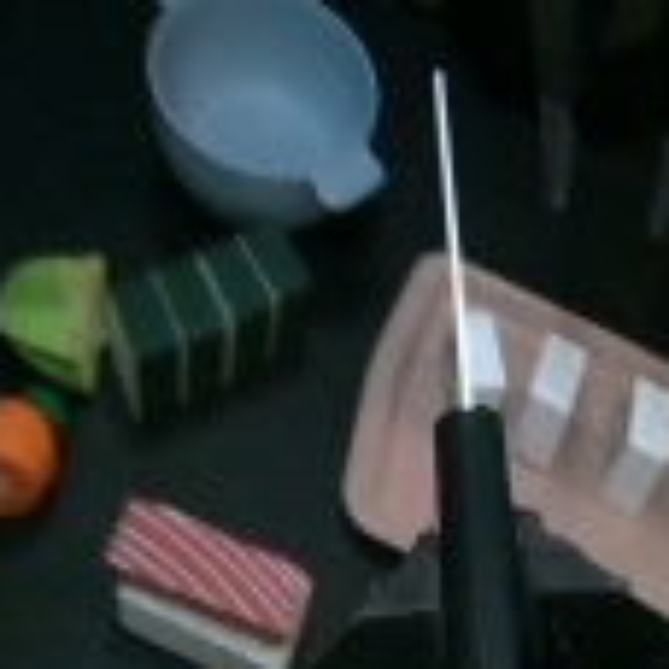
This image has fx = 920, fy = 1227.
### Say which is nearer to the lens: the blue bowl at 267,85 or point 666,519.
Point 666,519 is closer to the camera.

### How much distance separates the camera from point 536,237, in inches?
Its depth is about 20.6 in.

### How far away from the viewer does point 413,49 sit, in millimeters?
Close to 589 mm.

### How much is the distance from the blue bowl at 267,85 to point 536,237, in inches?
The distance is about 6.5 in.

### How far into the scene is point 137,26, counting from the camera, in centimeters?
It's 56.5 cm away.

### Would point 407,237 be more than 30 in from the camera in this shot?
nope

